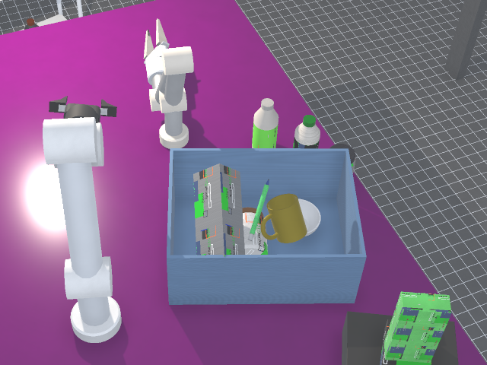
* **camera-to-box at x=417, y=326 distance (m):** 1.45
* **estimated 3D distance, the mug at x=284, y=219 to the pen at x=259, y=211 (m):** 0.06
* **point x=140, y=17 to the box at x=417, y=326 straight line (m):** 1.34
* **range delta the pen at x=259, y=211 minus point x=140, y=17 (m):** -0.62
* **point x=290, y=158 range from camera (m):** 1.84
